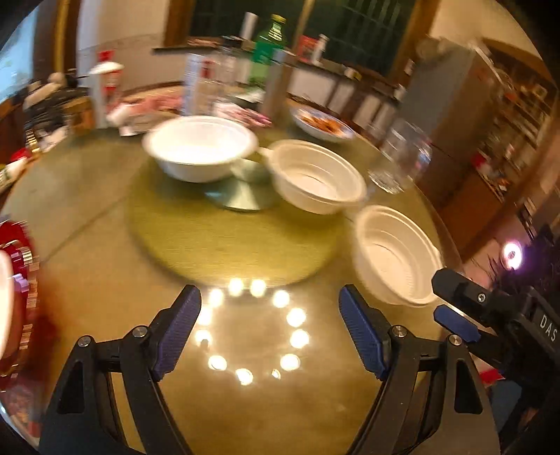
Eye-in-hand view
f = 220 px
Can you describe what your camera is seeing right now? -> My black gripper fingers are over a shiny table holding white dishes and a clear glass, with a cluttered area of bottles and other items behind them.
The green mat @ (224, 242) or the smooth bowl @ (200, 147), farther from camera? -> The smooth bowl is the farther one.
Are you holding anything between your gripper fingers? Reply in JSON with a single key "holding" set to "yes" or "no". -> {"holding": "no"}
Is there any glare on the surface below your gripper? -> Yes, a ring of bright light spots is reflected on the shiny tabletop.
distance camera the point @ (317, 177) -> Around 0.358m.
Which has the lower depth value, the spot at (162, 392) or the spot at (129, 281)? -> The spot at (162, 392), by the look of it.
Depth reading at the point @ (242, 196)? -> 0.297m, roughly.
